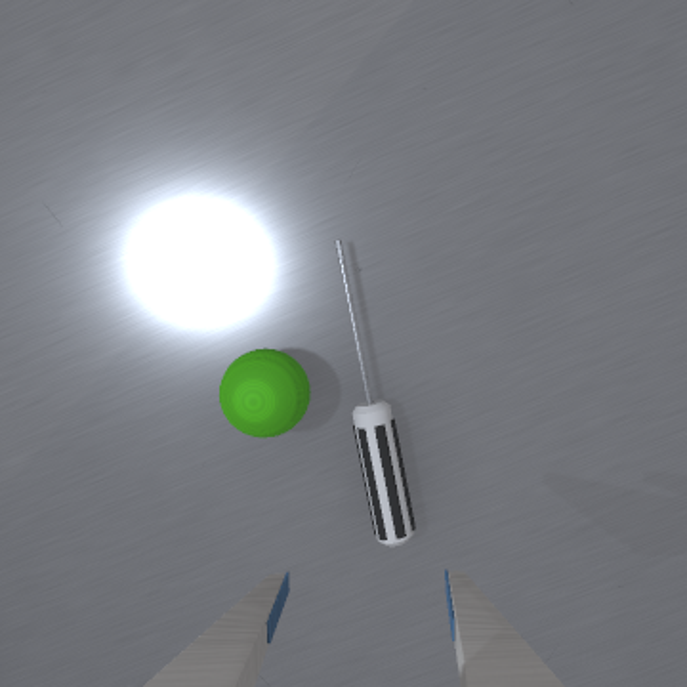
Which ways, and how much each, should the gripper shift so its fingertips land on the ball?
54 millimeters left, 20 millimeters up, 123 millimeters forward

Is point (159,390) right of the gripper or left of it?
left

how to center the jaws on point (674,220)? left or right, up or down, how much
143 millimeters right, 99 millimeters up

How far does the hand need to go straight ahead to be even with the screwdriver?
143 millimeters

